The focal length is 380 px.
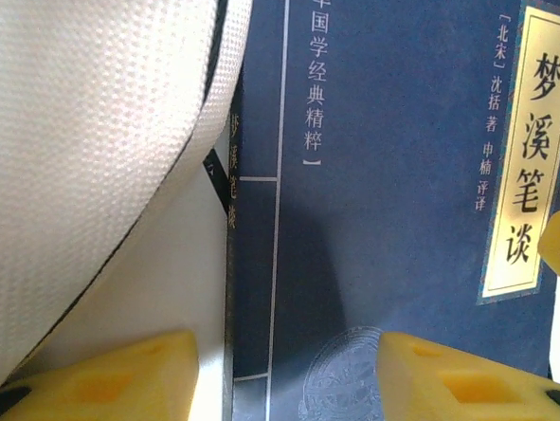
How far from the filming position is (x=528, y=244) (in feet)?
0.423

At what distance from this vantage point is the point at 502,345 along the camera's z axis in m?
0.133

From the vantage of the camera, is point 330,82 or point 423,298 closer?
point 330,82

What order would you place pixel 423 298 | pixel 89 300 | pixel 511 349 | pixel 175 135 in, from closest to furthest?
1. pixel 175 135
2. pixel 89 300
3. pixel 423 298
4. pixel 511 349

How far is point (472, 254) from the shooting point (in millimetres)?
118

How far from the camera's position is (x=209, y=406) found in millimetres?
98

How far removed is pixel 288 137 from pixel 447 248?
6.3 cm

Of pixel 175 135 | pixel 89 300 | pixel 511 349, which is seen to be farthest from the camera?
pixel 511 349

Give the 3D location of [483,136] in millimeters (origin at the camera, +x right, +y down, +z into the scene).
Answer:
(61, -22, 112)

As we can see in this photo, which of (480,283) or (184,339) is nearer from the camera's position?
(184,339)

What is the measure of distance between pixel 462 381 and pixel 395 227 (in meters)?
0.044

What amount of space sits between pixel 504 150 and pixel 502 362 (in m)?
0.077

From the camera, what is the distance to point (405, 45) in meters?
0.095

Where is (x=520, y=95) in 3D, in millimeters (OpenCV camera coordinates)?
(75, -36, 115)

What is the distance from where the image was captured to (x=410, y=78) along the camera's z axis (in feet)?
0.320

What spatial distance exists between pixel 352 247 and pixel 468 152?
0.047 m

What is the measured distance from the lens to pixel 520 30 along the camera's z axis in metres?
0.110

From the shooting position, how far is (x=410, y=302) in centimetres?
11.1

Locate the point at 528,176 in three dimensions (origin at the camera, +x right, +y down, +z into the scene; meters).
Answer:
(0.082, -0.011, 0.123)

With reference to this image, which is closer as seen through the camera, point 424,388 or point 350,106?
point 424,388

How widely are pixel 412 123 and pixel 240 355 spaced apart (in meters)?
0.075

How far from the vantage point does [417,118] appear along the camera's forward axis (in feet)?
0.331
